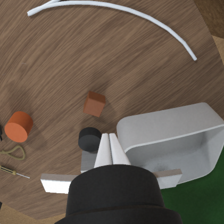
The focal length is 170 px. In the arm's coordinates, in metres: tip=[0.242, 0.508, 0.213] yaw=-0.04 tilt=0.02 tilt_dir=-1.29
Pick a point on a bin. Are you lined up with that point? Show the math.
Bin: at (178, 151)
Going straight down, the gripper lands at: (102, 76)
Offset right in the image ≈ 0.186 m
Offset up in the image ≈ -0.186 m
Image right, in the arm's axes = (cos(yaw), sin(yaw)) = (cos(-0.04), sin(-0.04)) = (0.999, -0.040)
Image up, in the arm's axes = (-sin(yaw), cos(yaw)) = (0.040, 0.999)
Move = offset right · image right + offset up · image up = 0.186 · (0.999, -0.040) + (-0.186) · (0.040, 0.999) = (0.178, -0.193) m
Goal = tip + move = (0.242, 0.508) + (0.178, -0.193) = (0.420, 0.315) m
Distance to move = √(0.178² + (-0.193)²) = 0.263 m
Lined up (within 0.02 m)? 0.263 ≥ 0.02, so no
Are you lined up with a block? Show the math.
Block: at (94, 103)
Going straight down, the gripper lands at: (102, 76)
Offset right in the image ≈ -0.014 m
Offset up in the image ≈ -0.035 m
Image right, in the arm's axes = (cos(yaw), sin(yaw)) = (cos(-0.04), sin(-0.04)) = (0.999, -0.040)
Image up, in the arm's axes = (-sin(yaw), cos(yaw)) = (0.040, 0.999)
Move = offset right · image right + offset up · image up = -0.014 · (0.999, -0.040) + (-0.035) · (0.040, 0.999) = (-0.015, -0.034) m
Goal = tip + move = (0.242, 0.508) + (-0.015, -0.034) = (0.227, 0.474) m
Distance to move = √((-0.015)² + (-0.034)²) = 0.037 m
Lined up (within 0.02 m)? 0.037 ≥ 0.02, so no
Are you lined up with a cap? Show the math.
Cap: at (89, 139)
Going straight down, the gripper lands at: (102, 76)
Offset right in the image ≈ -0.024 m
Offset up in the image ≈ -0.115 m
Image right, in the arm's axes = (cos(yaw), sin(yaw)) = (cos(-0.04), sin(-0.04)) = (0.999, -0.040)
Image up, in the arm's axes = (-sin(yaw), cos(yaw)) = (0.040, 0.999)
Move = offset right · image right + offset up · image up = -0.024 · (0.999, -0.040) + (-0.115) · (0.040, 0.999) = (-0.029, -0.114) m
Goal = tip + move = (0.242, 0.508) + (-0.029, -0.114) = (0.213, 0.394) m
Distance to move = √((-0.029)² + (-0.114)²) = 0.118 m
Lined up (within 0.02 m)? 0.118 ≥ 0.02, so no
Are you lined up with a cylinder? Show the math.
Cylinder: at (18, 127)
Going straight down, the gripper lands at: (102, 76)
Offset right in the image ≈ -0.149 m
Offset up in the image ≈ -0.076 m
Image right, in the arm's axes = (cos(yaw), sin(yaw)) = (cos(-0.04), sin(-0.04)) = (0.999, -0.040)
Image up, in the arm's axes = (-sin(yaw), cos(yaw)) = (0.040, 0.999)
Move = offset right · image right + offset up · image up = -0.149 · (0.999, -0.040) + (-0.076) · (0.040, 0.999) = (-0.152, -0.070) m
Goal = tip + move = (0.242, 0.508) + (-0.152, -0.070) = (0.090, 0.438) m
Distance to move = √((-0.152)² + (-0.070)²) = 0.167 m
Lined up (within 0.02 m)? 0.167 ≥ 0.02, so no
